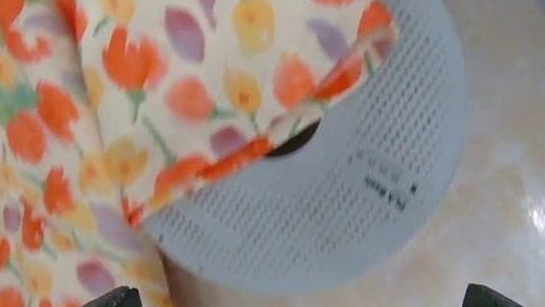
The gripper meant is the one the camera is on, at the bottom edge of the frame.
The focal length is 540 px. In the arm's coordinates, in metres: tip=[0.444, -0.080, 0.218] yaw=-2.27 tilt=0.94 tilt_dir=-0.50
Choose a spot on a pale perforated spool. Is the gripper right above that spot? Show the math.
Pale perforated spool: at (287, 228)
Where the gripper would land: (374, 271)
Offset right in the picture ~ -0.046 m
Offset up in the picture ~ 0.022 m
Picture right, in the arm's axes = (cos(yaw), sin(yaw)) = (cos(-2.27), sin(-2.27)) = (-0.644, -0.765)
Picture up, in the arm's axes = (-sin(yaw), cos(yaw)) = (0.765, -0.644)
Move = offset right * picture right + offset up * picture up = -0.046 * (-0.644, -0.765) + 0.022 * (0.765, -0.644) = (0.046, 0.021) m
New position = tip + move = (0.444, -0.080) + (0.046, 0.021) = (0.490, -0.059) m
Length of the move = sqrt(0.046**2 + 0.021**2) = 0.051 m
Lined up (within 0.02 m)? 0.051 >= 0.02, so no
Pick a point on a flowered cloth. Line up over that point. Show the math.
Flowered cloth: at (122, 48)
Where the gripper would land: (374, 271)
Offset right in the picture ~ -0.138 m
Offset up in the picture ~ 0.122 m
Picture right, in the arm's axes = (cos(yaw), sin(yaw)) = (cos(-2.27), sin(-2.27)) = (-0.644, -0.765)
Picture up, in the arm's axes = (-sin(yaw), cos(yaw)) = (0.765, -0.644)
Move = offset right * picture right + offset up * picture up = -0.138 * (-0.644, -0.765) + 0.122 * (0.765, -0.644) = (0.182, 0.027) m
New position = tip + move = (0.444, -0.080) + (0.182, 0.027) = (0.626, -0.053) m
Length of the move = sqrt(0.182**2 + 0.027**2) = 0.184 m
Lined up already (within 0.02 m)? 0.184 >= 0.02, so no
